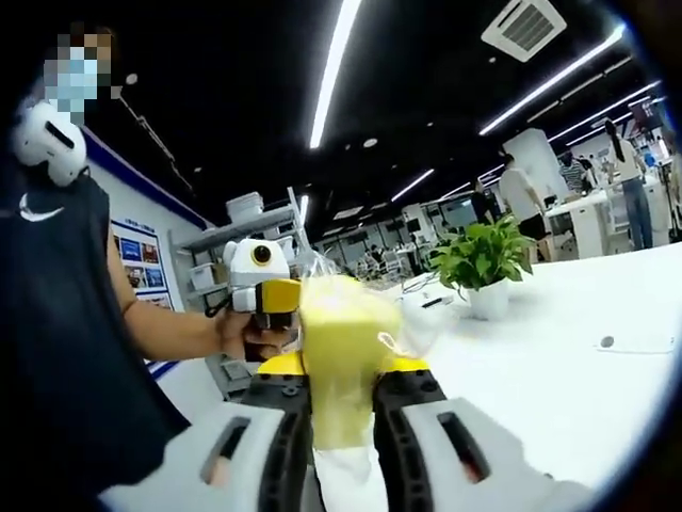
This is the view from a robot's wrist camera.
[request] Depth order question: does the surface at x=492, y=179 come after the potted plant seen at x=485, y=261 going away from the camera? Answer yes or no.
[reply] Yes
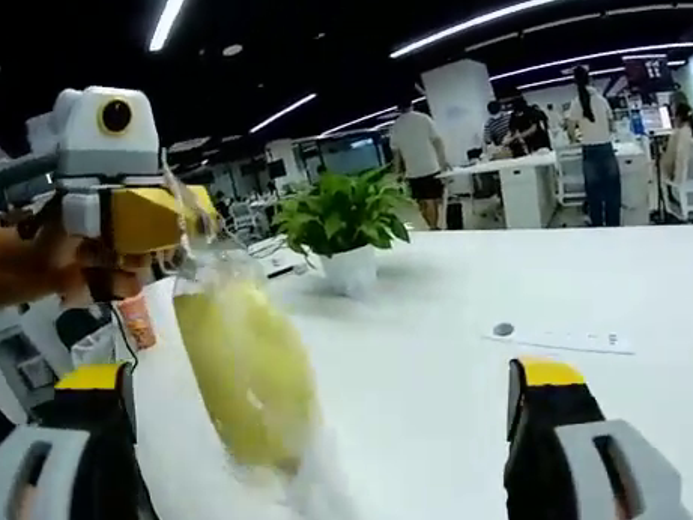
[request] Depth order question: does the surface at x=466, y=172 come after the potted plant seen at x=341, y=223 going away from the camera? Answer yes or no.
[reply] Yes
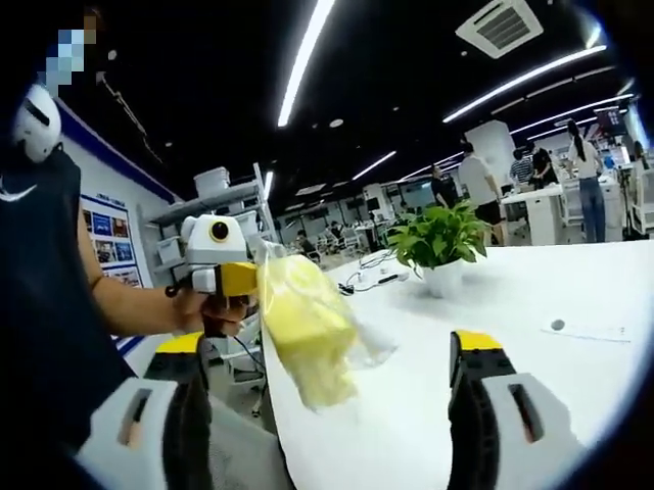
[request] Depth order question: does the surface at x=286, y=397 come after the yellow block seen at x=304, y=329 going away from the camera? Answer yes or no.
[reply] Yes
